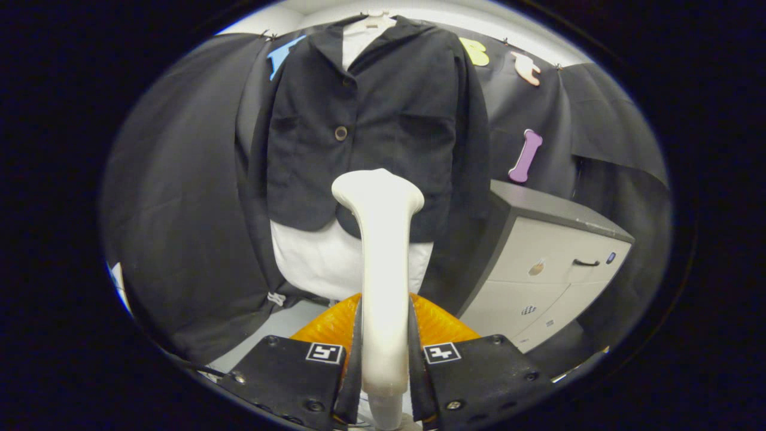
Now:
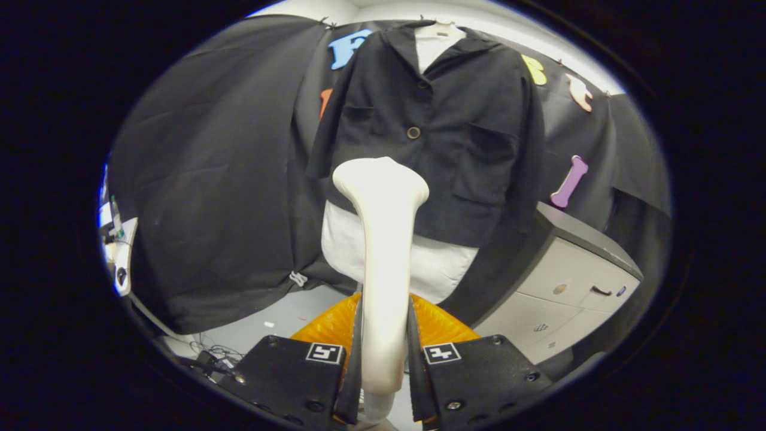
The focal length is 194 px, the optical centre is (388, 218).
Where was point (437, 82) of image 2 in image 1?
[362, 76]
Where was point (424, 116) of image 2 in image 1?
[350, 113]
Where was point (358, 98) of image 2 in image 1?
[283, 107]
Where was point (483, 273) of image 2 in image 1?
[446, 267]
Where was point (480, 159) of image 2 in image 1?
[415, 148]
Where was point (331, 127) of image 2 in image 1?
[262, 142]
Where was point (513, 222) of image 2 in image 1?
[467, 208]
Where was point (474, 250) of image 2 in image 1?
[428, 245]
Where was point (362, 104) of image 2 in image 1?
[288, 113]
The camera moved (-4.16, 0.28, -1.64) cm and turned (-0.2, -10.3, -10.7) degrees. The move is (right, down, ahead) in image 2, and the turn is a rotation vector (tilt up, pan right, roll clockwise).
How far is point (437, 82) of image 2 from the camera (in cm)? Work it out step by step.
In image 1: (362, 76)
Lens distortion: too large to triangulate
Estimated depth ≈ 26.8 cm
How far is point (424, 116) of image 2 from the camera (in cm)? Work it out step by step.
In image 1: (350, 113)
Lens distortion: too large to triangulate
Estimated depth ≈ 29.6 cm
